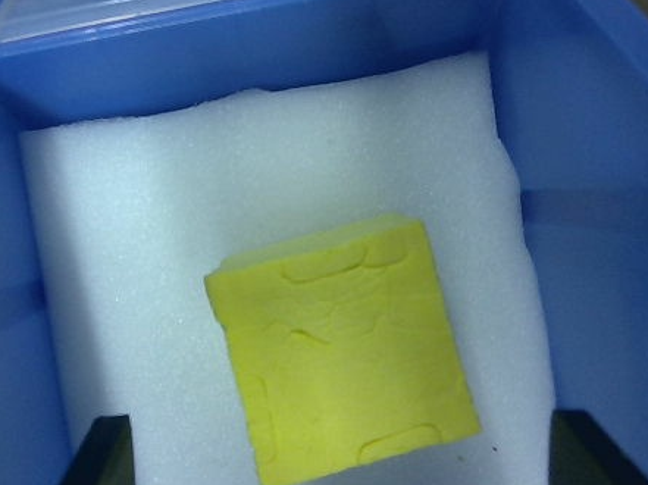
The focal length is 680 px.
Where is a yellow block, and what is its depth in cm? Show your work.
Location: (346, 368)
Endpoints: (235, 378), (449, 320)
Size in the image = sqrt((449 - 235)^2 + (378 - 320)^2) = 222 px
Physical size: about 5.9 cm
Distance from the camera = focal length * physical size / size in the image = 680 * 5.9 / 222 = 18.1 cm
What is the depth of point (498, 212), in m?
0.240
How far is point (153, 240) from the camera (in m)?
0.242
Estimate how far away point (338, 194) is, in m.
0.241
